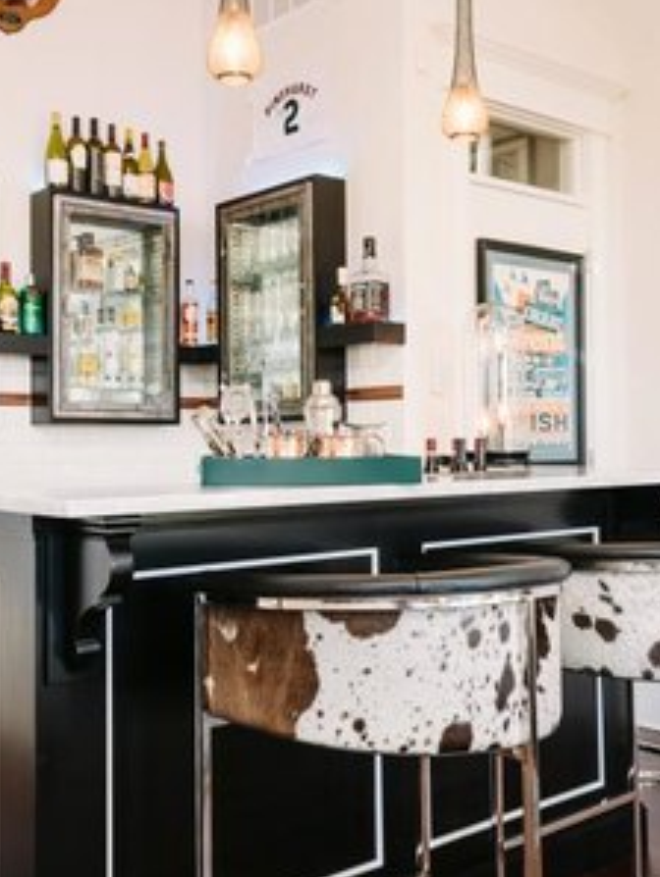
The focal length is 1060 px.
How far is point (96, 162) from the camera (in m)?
4.395
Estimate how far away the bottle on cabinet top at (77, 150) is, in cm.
433.2
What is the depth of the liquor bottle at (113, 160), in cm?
443.0
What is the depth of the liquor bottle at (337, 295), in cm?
409.0
